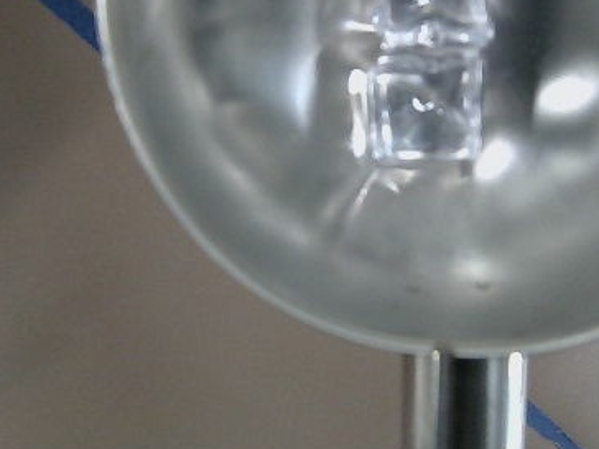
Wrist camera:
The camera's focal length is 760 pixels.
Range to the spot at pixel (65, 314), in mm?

320 millimeters.

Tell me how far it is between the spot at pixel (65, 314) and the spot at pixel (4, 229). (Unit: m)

0.043 meters.

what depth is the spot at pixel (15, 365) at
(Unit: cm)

32.6 centimeters.

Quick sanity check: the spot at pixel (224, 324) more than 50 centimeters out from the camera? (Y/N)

N.

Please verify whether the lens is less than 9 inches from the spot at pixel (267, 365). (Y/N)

N.

